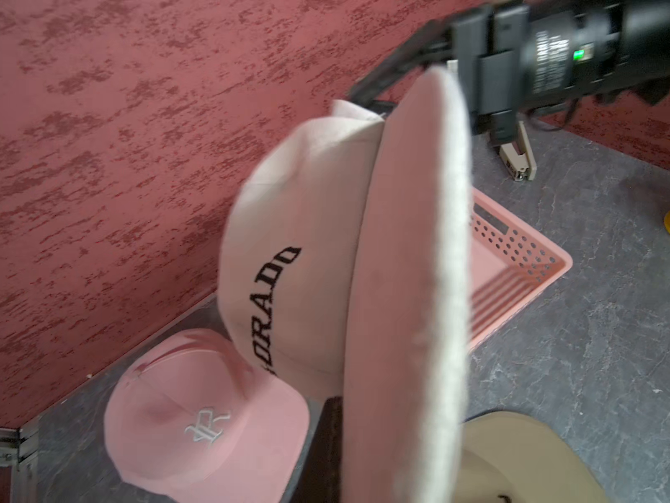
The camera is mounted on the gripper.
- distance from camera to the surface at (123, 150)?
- 36.3 centimeters
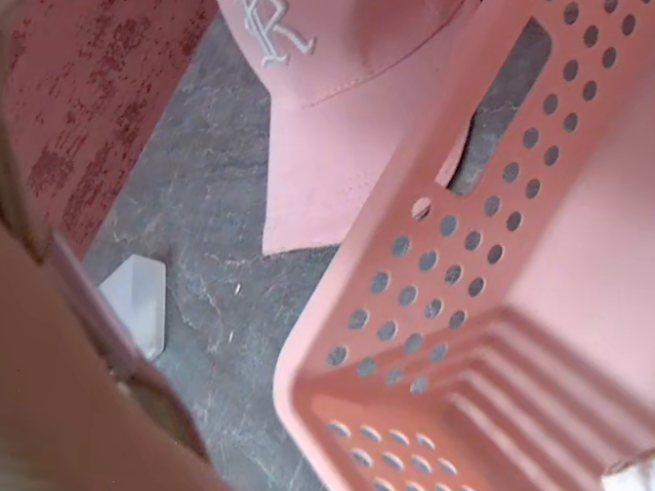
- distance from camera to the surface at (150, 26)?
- 67.3 centimeters
